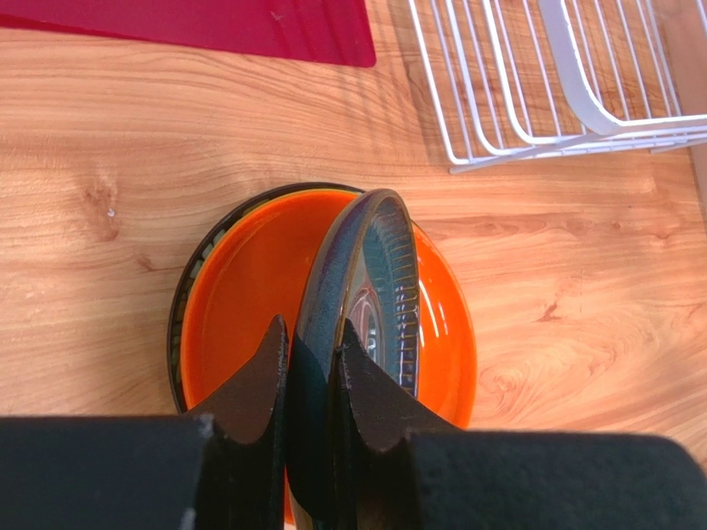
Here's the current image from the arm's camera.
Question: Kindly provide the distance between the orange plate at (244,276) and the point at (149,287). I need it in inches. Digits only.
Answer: 1.7

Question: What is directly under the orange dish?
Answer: The orange dish is on top of another dish with a dark rim.

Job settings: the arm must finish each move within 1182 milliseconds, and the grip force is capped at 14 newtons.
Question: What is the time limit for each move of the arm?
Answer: Each move must finish within 1182 milliseconds.

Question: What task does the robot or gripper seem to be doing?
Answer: Moving or stacking dishes

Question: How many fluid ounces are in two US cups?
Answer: 16 fluid ounces

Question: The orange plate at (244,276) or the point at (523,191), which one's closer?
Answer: orange plate at (244,276)

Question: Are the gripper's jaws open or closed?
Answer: The jaws are closed on a dark, bluish-grey dish.

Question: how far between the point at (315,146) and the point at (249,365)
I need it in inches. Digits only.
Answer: 7.3

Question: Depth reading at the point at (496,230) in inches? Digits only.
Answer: 12.7

